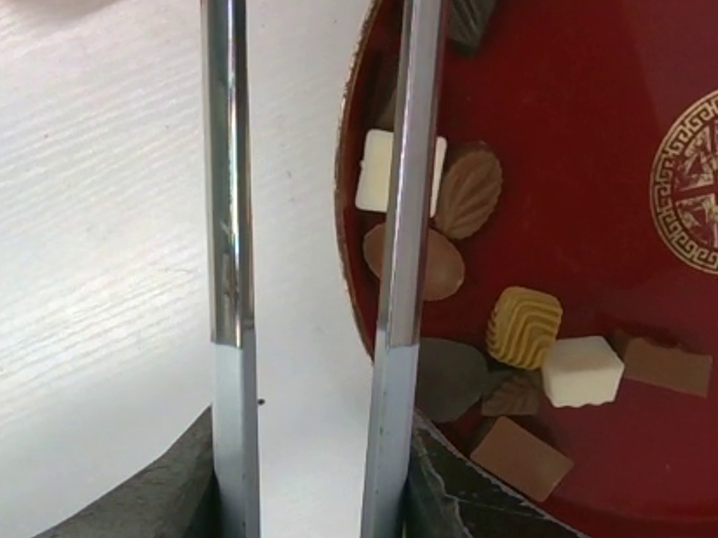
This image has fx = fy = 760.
The range from the camera to the spot at (114, 169) is 27.1 cm.
From the lens, the spot at (51, 228) is about 27.4 cm away.
Measured from the camera, the spot at (168, 197) is 27.5 cm away.
From the viewpoint of this photo, the spot at (494, 432) is 28.0 cm away.
Measured from the camera, the spot at (624, 143) is 27.8 cm away.
In this image, the depth of the spot at (628, 275) is roughly 28.8 cm.
The spot at (575, 411) sits 29.7 cm from the camera.
